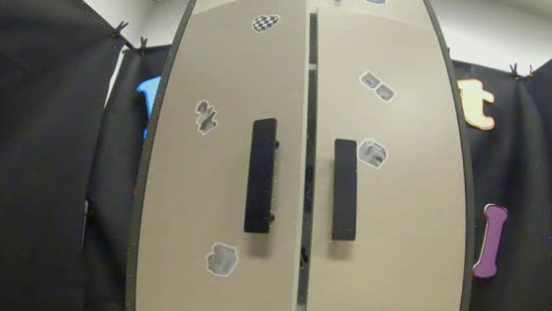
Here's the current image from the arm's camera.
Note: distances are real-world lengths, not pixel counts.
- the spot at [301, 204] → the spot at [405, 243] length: 16 centimetres
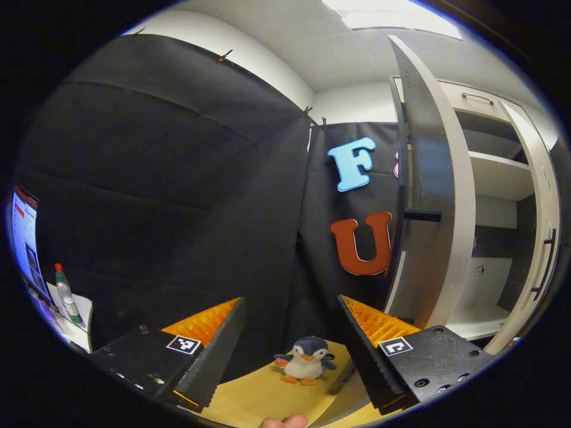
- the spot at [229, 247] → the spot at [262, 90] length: 85 centimetres
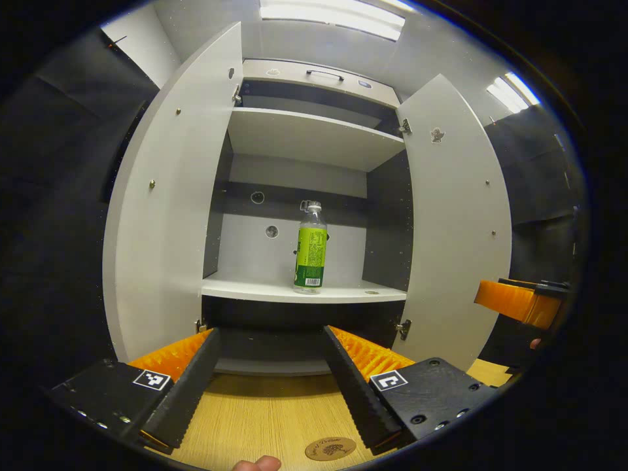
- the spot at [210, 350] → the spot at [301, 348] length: 45 centimetres
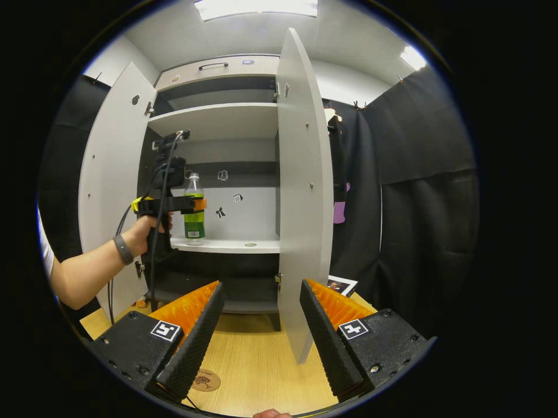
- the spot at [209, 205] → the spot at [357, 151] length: 110 centimetres
